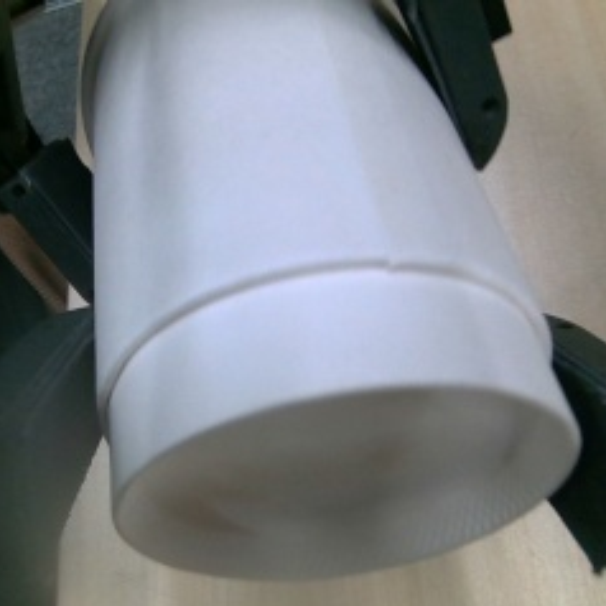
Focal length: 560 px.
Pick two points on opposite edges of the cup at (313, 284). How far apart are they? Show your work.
Actual size: about 5.2 cm
Endpoints: (97, 296), (521, 273)
Size in pixels = sqrt((521 - 97)^2 + (296 - 273)^2) = 425 px
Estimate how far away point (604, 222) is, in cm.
16.7
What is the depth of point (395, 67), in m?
0.08
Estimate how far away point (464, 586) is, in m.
0.15
